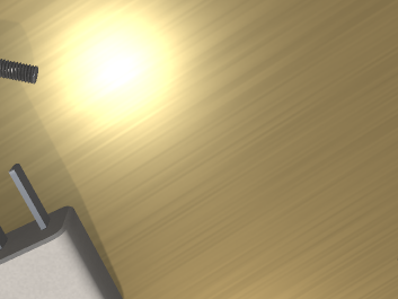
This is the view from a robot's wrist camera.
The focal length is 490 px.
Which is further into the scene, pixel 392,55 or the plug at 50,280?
Pixel 392,55.

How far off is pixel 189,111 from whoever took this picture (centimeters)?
13.9 centimeters.

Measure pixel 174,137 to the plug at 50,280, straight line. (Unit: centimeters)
5.1 centimeters.

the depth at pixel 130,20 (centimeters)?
13.1 centimeters.

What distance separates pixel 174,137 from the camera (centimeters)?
14.0 centimeters.

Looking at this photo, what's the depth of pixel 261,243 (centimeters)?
15.1 centimeters.

